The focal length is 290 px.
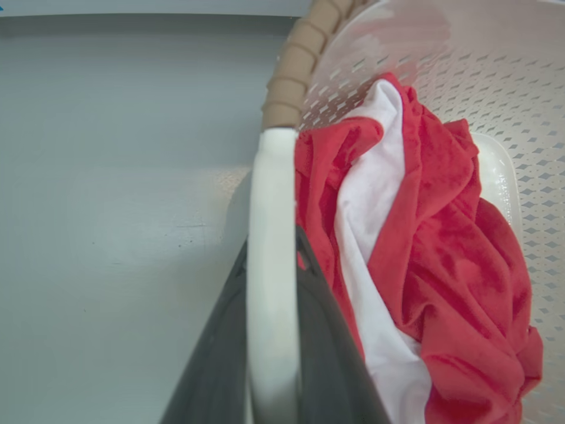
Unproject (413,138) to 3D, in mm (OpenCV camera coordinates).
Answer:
(70, -40, 157)

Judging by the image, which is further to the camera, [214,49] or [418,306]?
[214,49]

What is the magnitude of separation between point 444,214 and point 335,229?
0.222 feet

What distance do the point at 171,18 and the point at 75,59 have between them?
0.072 metres

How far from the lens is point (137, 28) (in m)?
0.198

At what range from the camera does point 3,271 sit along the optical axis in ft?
0.560

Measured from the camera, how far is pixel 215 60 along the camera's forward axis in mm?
213

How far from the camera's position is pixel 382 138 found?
0.479 feet

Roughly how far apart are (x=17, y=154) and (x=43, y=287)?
8.8 centimetres

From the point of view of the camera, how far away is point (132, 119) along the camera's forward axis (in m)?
0.196

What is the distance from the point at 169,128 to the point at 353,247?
0.155m

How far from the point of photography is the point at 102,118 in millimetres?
191

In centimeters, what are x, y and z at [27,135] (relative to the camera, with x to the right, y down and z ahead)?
(-16.7, -5.1, 17.8)

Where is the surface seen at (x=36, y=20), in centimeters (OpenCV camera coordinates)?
(-16.3, -12.7, 18.0)

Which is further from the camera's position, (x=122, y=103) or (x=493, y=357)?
(x=122, y=103)

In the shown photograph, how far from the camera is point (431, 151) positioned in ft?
0.544

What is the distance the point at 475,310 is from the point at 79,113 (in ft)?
0.855

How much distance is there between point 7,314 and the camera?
0.168 meters

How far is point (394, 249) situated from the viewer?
0.445ft

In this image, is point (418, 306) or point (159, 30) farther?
point (159, 30)

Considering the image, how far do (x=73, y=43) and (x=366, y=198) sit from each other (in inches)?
8.44
